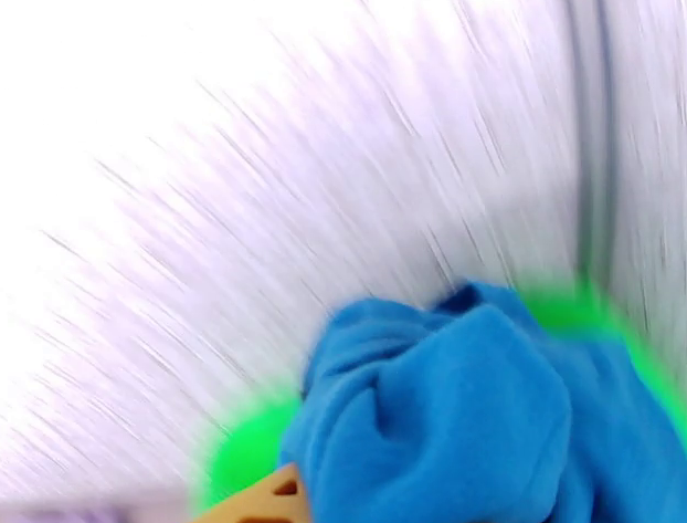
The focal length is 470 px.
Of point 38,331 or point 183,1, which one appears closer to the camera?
point 183,1

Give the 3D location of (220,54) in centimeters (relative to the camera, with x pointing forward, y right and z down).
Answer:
(23.7, -7.0, -11.6)

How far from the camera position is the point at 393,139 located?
0.288m

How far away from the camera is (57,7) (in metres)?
0.196

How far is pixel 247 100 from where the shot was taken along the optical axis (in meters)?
0.258

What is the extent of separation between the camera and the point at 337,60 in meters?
0.251

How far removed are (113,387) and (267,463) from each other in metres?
0.158

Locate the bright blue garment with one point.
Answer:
(454,419)

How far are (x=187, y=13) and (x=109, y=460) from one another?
0.464 metres

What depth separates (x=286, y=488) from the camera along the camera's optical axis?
3.12 inches

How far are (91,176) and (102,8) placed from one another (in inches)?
4.32

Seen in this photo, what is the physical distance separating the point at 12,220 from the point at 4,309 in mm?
92

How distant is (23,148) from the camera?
24.2cm

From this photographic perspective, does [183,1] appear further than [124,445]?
No

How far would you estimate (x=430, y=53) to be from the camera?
0.256 m

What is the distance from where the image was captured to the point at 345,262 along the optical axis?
33.8cm

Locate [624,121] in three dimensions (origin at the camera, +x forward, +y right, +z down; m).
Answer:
(0.259, 0.191, -0.094)

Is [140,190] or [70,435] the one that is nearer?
[140,190]
